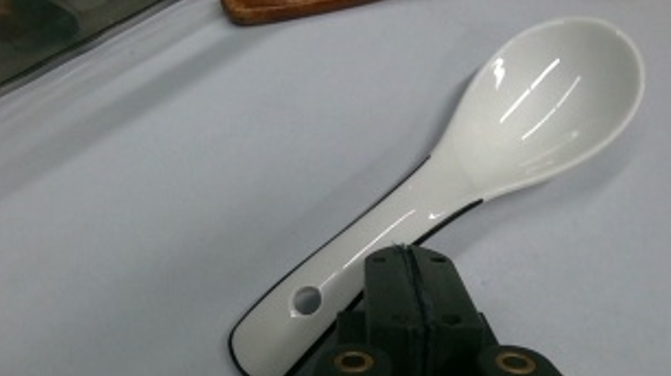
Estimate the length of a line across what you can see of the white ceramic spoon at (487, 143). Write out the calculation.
Real span ≈ 13.1 cm
Edge pixels: (234, 327), (631, 40)
Span in pixels = √((631 − 234)² + (327 − 40)²) = 490 px
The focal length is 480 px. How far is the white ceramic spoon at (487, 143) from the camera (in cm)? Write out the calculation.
Distance = focal length × real span / span in pixels = 480 × 13.1 / 490 = 12.8 cm
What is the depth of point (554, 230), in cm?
13.1
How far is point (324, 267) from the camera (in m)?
0.119
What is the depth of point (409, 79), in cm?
15.1
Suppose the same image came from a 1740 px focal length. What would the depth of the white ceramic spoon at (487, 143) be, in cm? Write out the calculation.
Distance = focal length × real span / span in pixels = 1740 × 13.1 / 490 = 46.5 cm
